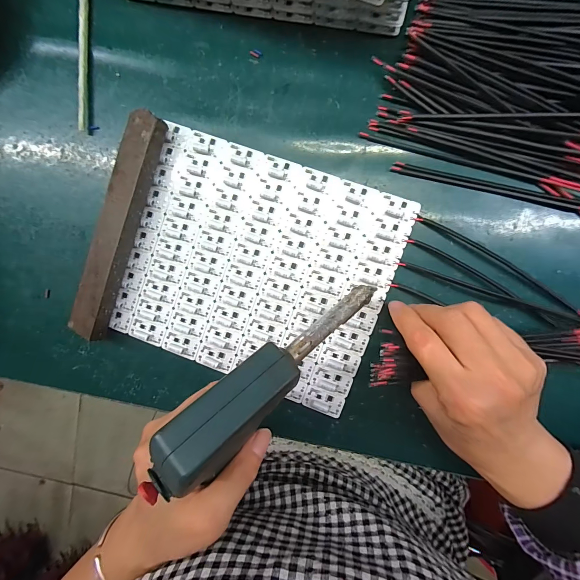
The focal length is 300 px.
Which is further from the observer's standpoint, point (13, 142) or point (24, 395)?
point (24, 395)

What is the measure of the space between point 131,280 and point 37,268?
0.310 feet

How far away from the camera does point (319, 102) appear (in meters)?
0.26

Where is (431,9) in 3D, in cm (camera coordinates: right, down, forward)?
(10.8, -21.6, 23.3)

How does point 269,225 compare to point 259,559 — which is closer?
point 259,559

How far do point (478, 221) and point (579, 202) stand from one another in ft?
0.24

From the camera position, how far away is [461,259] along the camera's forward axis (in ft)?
0.85

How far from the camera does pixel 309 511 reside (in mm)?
258

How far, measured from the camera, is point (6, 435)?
3.355 feet

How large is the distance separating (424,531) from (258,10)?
0.52 meters

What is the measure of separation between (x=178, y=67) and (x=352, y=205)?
197 mm

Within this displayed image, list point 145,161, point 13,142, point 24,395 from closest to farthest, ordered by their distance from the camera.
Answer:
1. point 145,161
2. point 13,142
3. point 24,395

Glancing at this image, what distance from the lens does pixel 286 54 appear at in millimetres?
256

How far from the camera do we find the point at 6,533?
991 millimetres

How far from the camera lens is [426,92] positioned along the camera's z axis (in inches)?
9.64

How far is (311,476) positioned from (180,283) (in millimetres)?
227

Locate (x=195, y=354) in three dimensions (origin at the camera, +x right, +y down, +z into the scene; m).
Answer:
(-0.088, 0.060, 0.281)

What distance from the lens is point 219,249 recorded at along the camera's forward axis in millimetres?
271

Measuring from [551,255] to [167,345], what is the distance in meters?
0.34

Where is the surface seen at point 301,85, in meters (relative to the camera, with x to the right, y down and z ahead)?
(0.009, -0.176, 0.258)

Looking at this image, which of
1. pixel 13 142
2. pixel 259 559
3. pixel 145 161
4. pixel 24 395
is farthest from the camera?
pixel 24 395

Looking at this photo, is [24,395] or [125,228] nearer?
[125,228]

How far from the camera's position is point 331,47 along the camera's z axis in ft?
0.83
